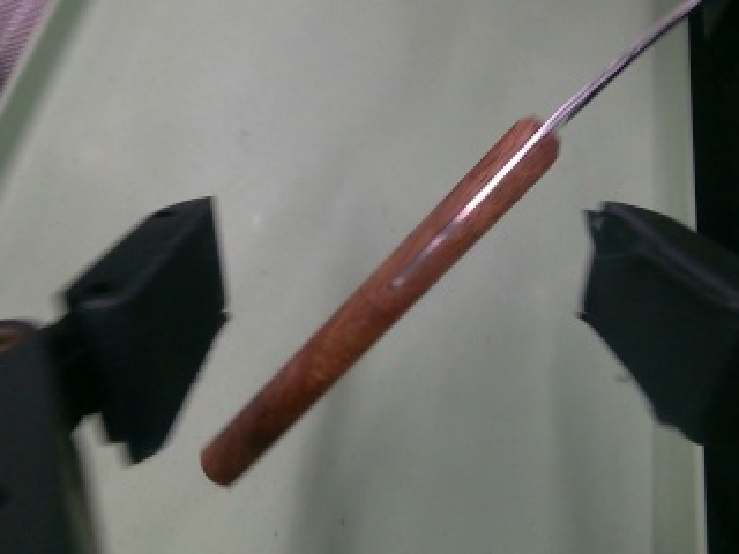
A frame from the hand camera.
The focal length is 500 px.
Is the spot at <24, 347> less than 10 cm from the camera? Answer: yes
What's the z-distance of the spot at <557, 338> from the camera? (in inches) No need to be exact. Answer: 7 in
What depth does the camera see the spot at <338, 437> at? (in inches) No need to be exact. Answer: 7 in
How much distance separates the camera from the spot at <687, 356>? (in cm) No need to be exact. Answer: 8 cm
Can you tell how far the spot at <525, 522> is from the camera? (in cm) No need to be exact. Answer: 16 cm
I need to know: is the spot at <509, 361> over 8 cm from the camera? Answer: yes
